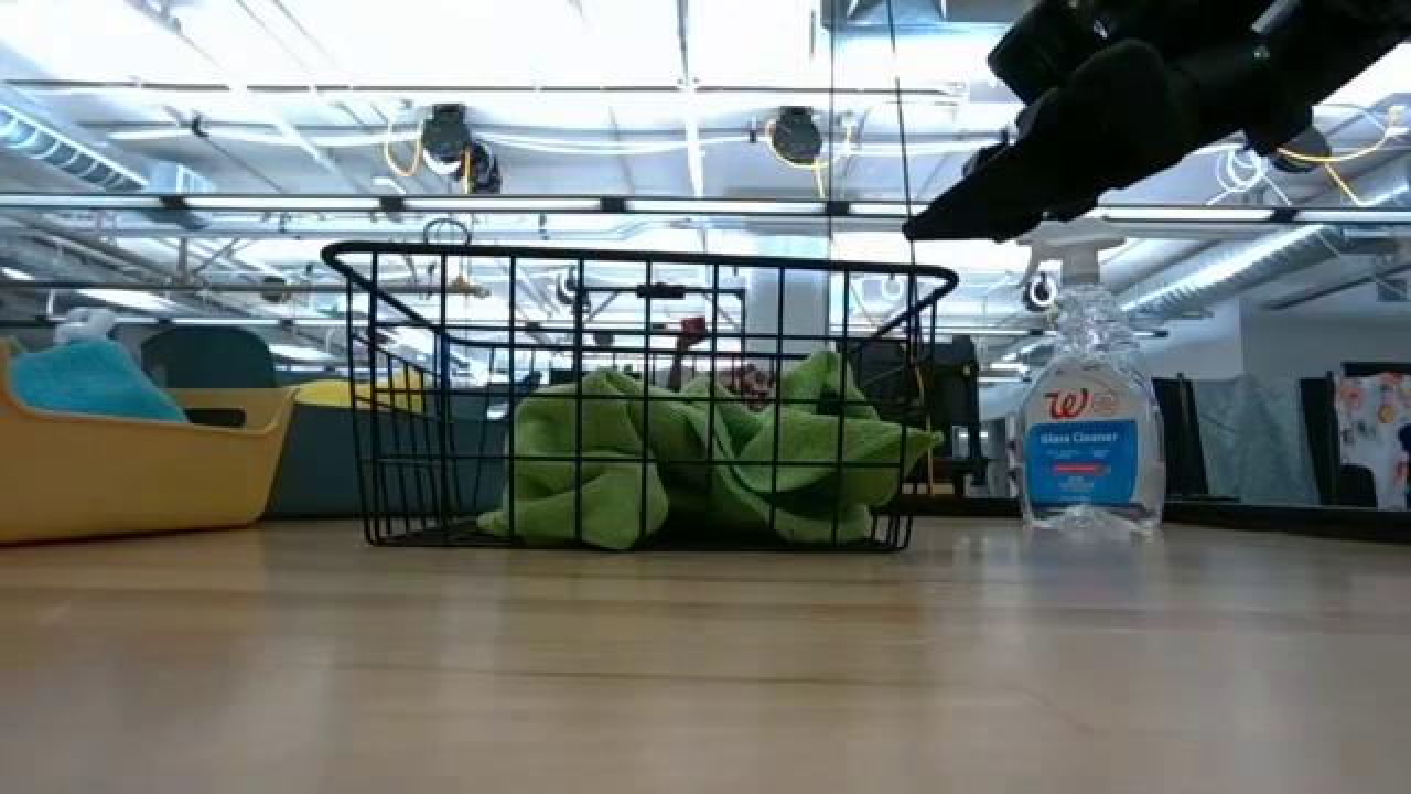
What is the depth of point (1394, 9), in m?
0.37
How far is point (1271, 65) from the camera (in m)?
0.38
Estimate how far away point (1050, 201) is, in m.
0.37
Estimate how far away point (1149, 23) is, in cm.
40.7
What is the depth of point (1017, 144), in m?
0.37
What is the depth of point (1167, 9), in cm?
39.7
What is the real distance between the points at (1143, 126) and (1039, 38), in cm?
10.1
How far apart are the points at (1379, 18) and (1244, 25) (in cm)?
5.7
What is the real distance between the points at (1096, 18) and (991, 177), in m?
0.10
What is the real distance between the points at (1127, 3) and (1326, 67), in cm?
10.9
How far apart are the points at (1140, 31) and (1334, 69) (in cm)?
10.0
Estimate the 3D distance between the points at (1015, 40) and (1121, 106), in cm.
10.7
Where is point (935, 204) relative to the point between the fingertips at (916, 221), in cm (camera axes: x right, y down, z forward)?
0.1, -0.1, -3.3
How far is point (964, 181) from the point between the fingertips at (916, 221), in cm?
4.2
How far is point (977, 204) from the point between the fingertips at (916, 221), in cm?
4.4
